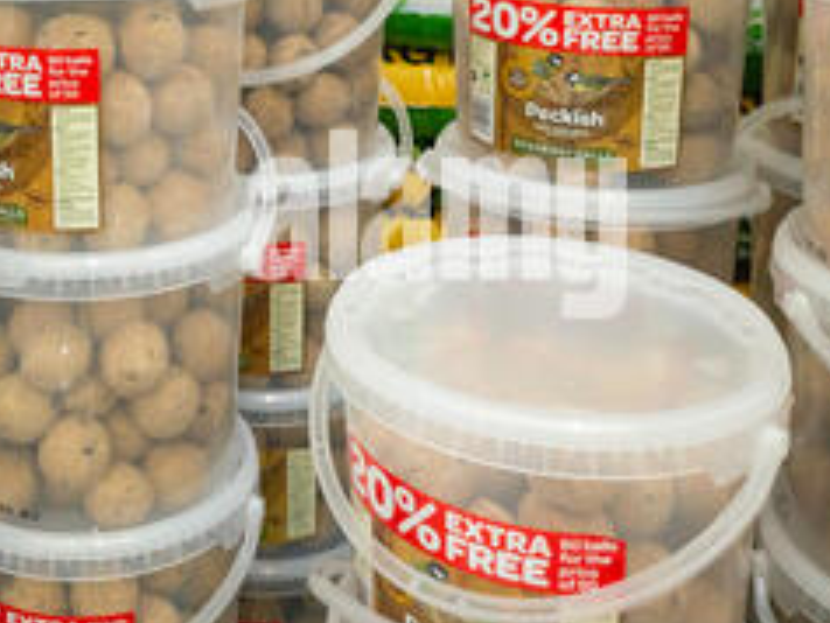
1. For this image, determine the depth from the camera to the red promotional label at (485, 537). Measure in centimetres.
About 120 centimetres.
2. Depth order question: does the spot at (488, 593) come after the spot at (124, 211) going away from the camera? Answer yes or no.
No.
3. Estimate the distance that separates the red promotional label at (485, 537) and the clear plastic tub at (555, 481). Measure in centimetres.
About 5 centimetres.
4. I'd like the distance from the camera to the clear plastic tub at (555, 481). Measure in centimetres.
About 120 centimetres.
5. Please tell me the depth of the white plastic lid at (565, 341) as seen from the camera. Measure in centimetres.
About 135 centimetres.
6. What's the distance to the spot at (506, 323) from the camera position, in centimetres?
About 137 centimetres.
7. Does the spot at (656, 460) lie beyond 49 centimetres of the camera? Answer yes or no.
Yes.
